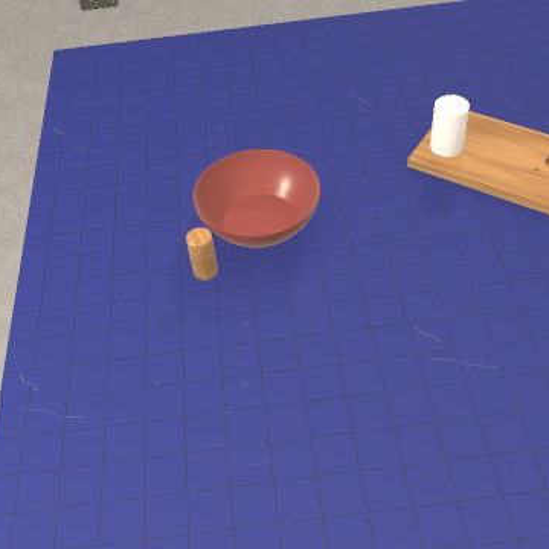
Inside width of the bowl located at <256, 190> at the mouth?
12 cm
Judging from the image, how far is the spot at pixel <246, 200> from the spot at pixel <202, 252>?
11 cm
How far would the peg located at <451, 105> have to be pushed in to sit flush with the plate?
5 cm
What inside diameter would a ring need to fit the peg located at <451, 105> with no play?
3 cm
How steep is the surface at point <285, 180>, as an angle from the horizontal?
54°
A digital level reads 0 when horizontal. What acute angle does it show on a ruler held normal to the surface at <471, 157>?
90°
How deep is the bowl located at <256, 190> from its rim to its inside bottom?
4 cm
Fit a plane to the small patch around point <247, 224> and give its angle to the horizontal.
0°
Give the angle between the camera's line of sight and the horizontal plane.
49°
